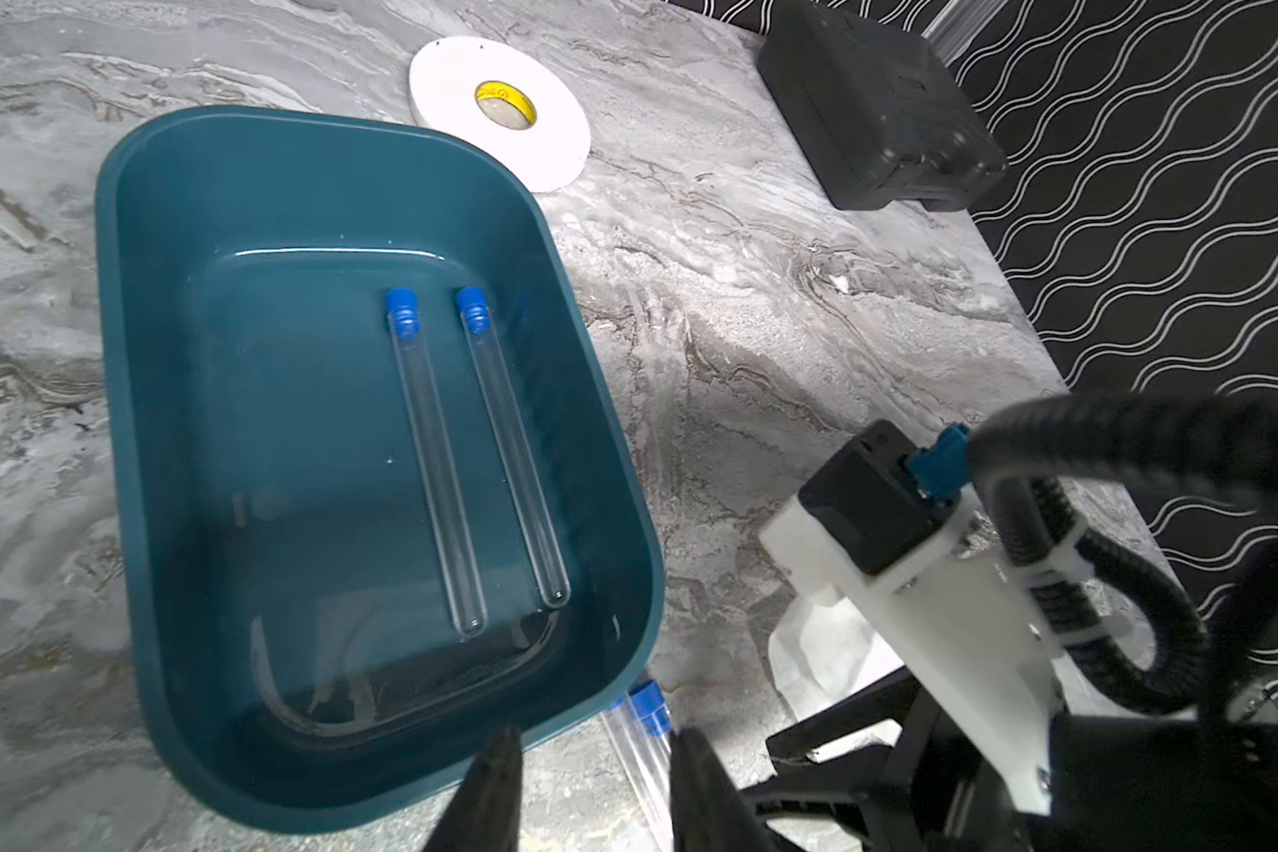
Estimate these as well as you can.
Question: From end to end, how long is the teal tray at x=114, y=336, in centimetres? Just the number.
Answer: 24.5

